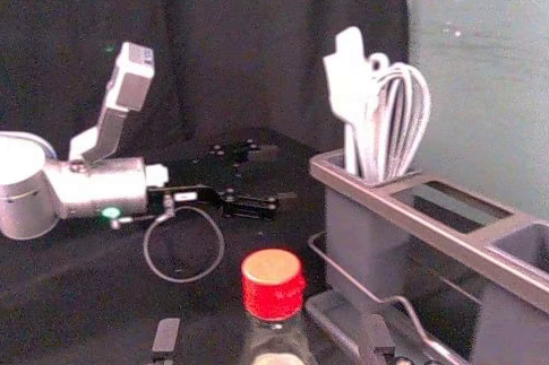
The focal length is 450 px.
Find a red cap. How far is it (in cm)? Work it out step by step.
Position in the image: (272, 270)
Edge pixels: (271, 248), (276, 318)
Apparent size = sqrt((276 - 271)^2 + (318 - 248)^2) = 70 px
True size: about 3.5 cm
Distance from the camera = focal length * true size / apparent size = 450 * 3.5 / 70 = 22.5 cm
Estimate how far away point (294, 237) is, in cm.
55.6
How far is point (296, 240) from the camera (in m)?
0.551
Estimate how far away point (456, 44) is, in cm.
84.1
